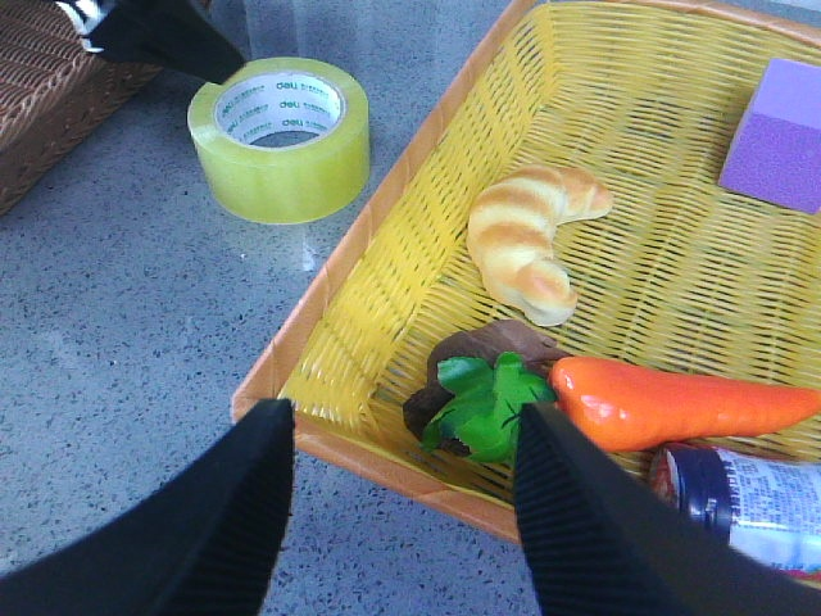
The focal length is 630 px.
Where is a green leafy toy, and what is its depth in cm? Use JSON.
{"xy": [481, 404], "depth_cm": 24.7}
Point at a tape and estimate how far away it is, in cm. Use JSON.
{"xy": [276, 168], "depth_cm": 36.7}
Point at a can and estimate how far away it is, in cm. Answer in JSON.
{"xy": [744, 502], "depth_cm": 23.9}
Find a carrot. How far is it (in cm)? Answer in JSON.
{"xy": [667, 402], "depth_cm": 27.2}
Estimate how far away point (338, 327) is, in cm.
28.0
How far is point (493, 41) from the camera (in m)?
0.392
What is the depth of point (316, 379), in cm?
26.8
